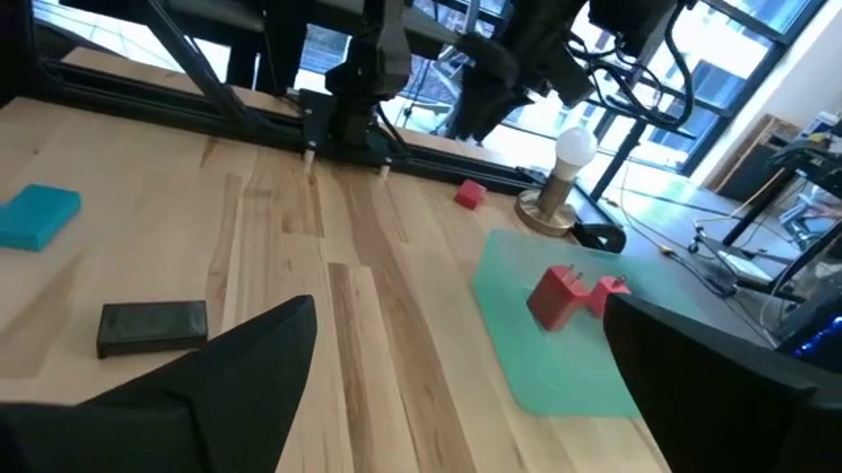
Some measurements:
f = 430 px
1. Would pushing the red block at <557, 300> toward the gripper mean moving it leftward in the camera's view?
Yes.
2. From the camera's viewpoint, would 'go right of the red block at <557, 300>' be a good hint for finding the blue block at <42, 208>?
No.
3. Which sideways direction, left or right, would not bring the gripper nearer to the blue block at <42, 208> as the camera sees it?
Right.
